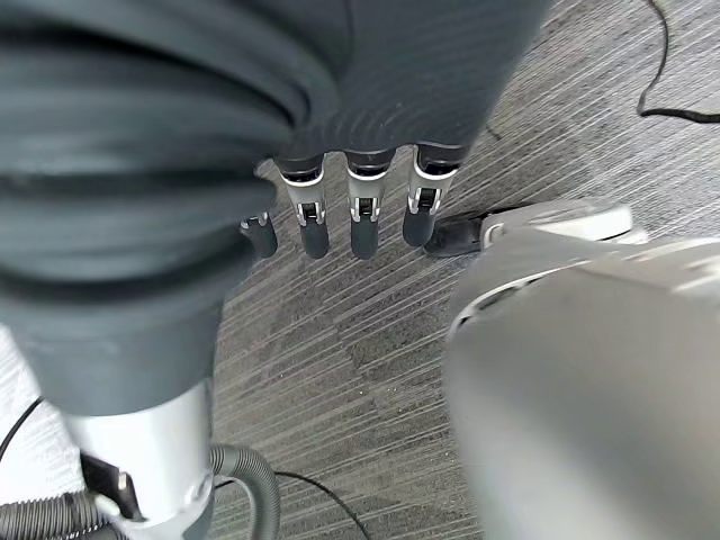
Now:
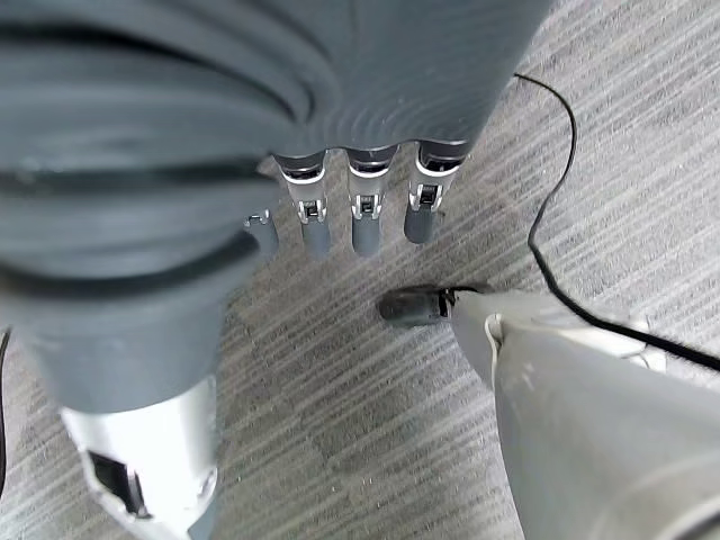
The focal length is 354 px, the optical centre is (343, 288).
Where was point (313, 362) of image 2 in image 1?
[352, 281]
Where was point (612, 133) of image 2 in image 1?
[694, 55]
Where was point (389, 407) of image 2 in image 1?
[419, 327]
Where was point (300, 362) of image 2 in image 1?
[341, 280]
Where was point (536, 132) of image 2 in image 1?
[610, 50]
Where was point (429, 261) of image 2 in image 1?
[476, 187]
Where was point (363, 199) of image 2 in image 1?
on the gripper
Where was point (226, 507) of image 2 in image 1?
[269, 398]
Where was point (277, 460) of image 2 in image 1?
[314, 363]
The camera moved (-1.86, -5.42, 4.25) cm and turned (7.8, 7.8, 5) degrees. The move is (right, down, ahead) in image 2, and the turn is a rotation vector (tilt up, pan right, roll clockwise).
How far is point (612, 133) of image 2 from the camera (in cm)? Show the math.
In image 1: (694, 55)
Lens distortion: too large to triangulate
Estimated depth ~ 53.5 cm
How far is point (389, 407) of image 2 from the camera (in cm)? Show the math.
In image 1: (419, 327)
Lens distortion: small
Corrected for the turn = (419, 327) rotated by (-7.8, -7.8, -5) degrees = (376, 371)
Shift in y = 371 - 407 = -36 px
Pixels from centre = 371 - 288 = 83 px
Depth = (focal length * move down - pixels from centre * move ahead) / shift = (354 * (-5.42) - 83 * 4.25) / (-36) = (-1918.68 - 352.75) / (-36) = -2271.43 / (-36) = 63.1 cm
